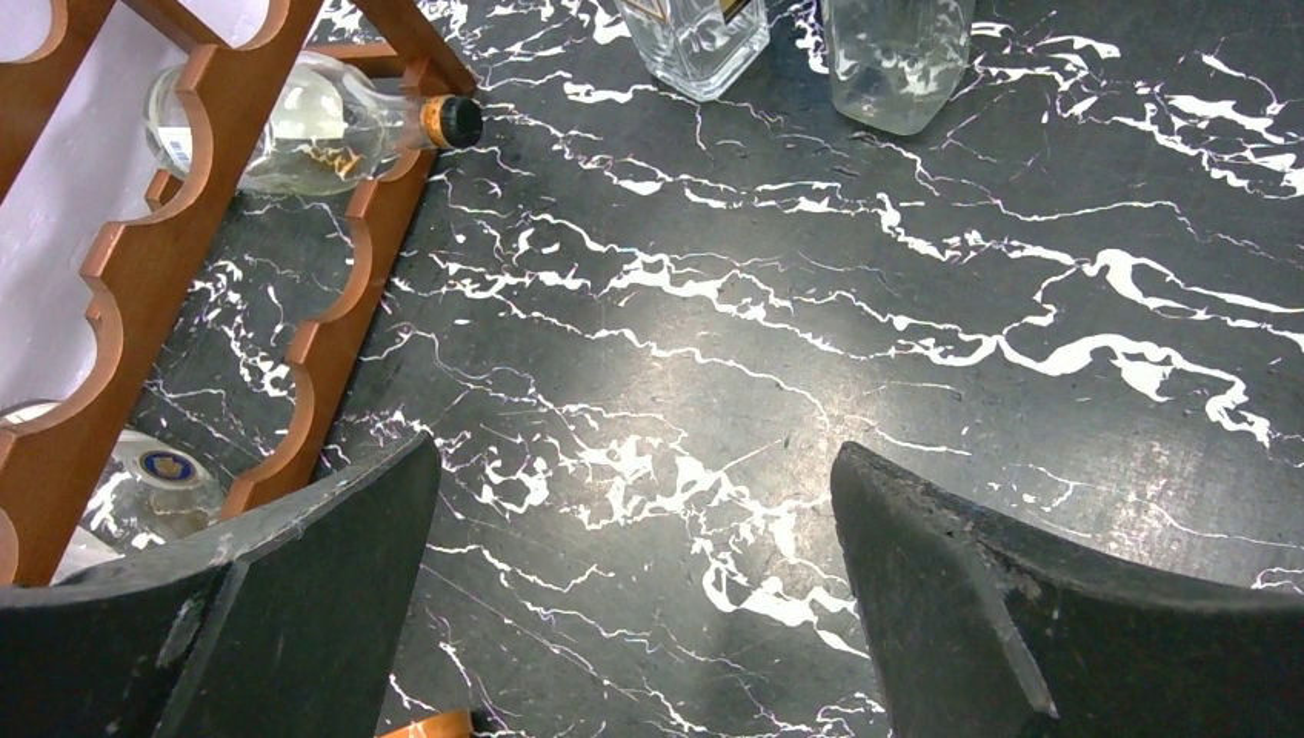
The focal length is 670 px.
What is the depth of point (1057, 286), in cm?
29.4
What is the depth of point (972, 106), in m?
0.33
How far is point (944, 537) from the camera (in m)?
0.09
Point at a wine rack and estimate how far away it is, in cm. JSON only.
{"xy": [142, 262], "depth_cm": 29.2}
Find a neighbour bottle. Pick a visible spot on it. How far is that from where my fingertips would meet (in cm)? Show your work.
Where the fingertips would meet: at (629, 454), depth ≈ 14.9 cm
Neighbour bottle: at (894, 39), depth ≈ 36.3 cm
Ahead = object depth - fingertip depth = 36.3 - 14.9 = 21.4 cm
Right of the fingertips ≈ 14.3 cm
Down from the fingertips ≈ -20.3 cm
Distance = sqrt(ahead^2 + right^2 + down^2) = sqrt(21.4^2 + 14.3^2 + (-20.3)^2) = 32.8 cm
